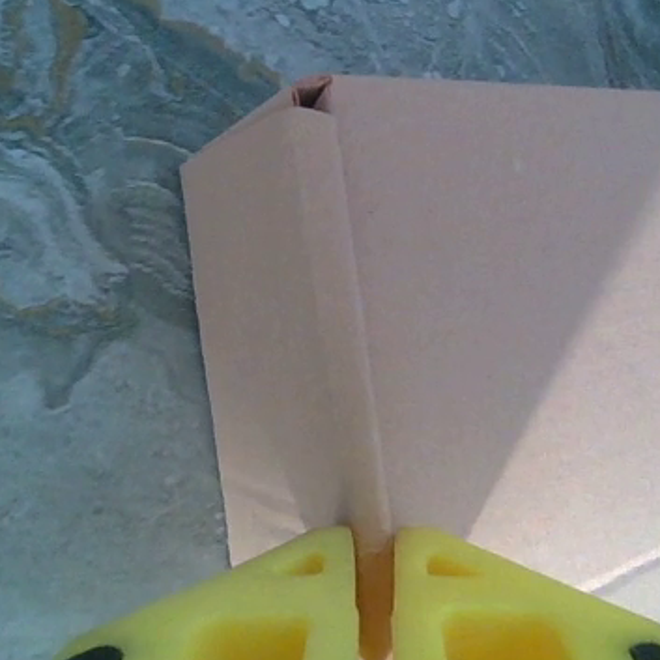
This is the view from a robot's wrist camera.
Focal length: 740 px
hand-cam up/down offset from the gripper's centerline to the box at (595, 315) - up: 2.0 cm
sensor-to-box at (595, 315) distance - 11.5 cm
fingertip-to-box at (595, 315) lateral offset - right: 3.5 cm
